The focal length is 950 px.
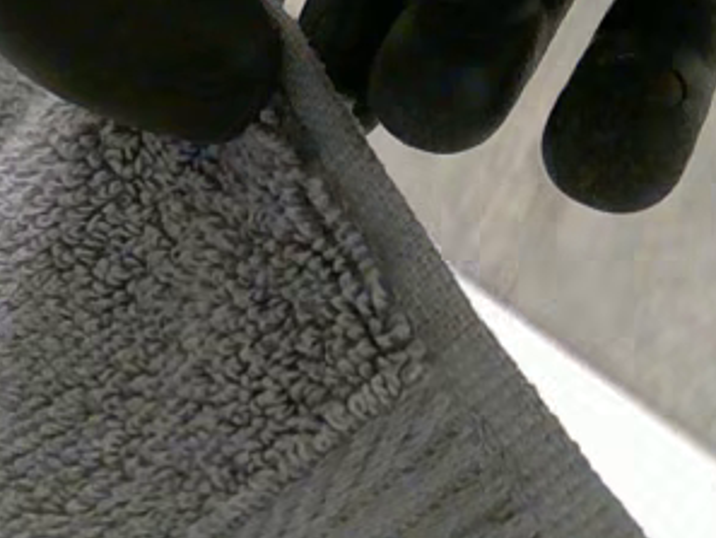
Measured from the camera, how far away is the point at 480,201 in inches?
28.30

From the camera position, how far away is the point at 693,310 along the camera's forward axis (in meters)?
0.646

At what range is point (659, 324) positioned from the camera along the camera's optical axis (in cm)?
66.0

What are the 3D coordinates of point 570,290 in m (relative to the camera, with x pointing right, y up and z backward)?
(0.152, -0.015, -0.691)

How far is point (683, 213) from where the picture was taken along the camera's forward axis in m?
0.639

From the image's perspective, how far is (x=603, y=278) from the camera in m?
0.676

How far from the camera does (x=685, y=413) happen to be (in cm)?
66.0

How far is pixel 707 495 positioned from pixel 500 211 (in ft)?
0.786

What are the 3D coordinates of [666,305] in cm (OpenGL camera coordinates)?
(20.9, -2.4, -65.5)

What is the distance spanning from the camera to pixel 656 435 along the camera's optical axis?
25.47 inches

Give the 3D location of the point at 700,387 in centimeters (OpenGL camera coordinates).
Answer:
(22.9, -7.9, -65.2)

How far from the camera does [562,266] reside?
69.2 cm

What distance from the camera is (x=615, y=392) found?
2.213ft
